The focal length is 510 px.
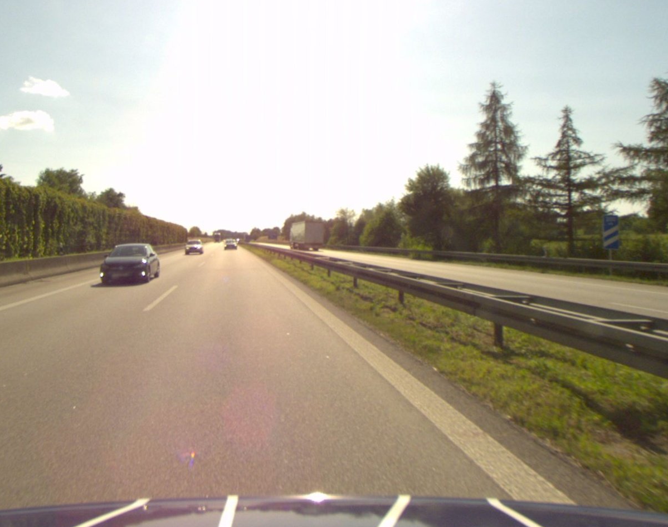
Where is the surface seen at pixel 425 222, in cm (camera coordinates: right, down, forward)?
(720, -363, 4643)

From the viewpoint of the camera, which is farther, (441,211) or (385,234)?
(385,234)

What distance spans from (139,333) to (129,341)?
76 centimetres

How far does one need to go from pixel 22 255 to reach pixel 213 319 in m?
16.6

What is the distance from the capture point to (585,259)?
2935 centimetres

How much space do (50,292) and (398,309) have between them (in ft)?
37.1

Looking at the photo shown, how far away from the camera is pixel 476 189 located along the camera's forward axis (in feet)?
130

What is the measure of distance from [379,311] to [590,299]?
7253 millimetres

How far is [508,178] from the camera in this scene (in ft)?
128

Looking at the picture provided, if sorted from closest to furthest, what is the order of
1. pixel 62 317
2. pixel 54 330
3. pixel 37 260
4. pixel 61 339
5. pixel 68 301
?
pixel 61 339
pixel 54 330
pixel 62 317
pixel 68 301
pixel 37 260

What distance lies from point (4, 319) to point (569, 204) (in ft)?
97.8

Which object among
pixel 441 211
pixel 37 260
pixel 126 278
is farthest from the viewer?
pixel 441 211

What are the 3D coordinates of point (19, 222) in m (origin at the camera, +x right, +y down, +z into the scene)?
(-14.85, -1.90, 21.34)

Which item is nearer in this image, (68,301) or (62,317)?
(62,317)

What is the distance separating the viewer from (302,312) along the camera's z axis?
1083 centimetres

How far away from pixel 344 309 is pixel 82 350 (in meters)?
5.63

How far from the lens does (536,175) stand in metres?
32.1

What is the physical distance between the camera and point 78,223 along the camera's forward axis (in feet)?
98.3

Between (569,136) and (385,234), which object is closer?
(569,136)

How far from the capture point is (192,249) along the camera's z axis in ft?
166

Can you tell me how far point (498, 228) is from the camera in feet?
132

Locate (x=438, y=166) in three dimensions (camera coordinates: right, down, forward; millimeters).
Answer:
(8580, -8809, 48026)

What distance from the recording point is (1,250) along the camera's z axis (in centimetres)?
1956
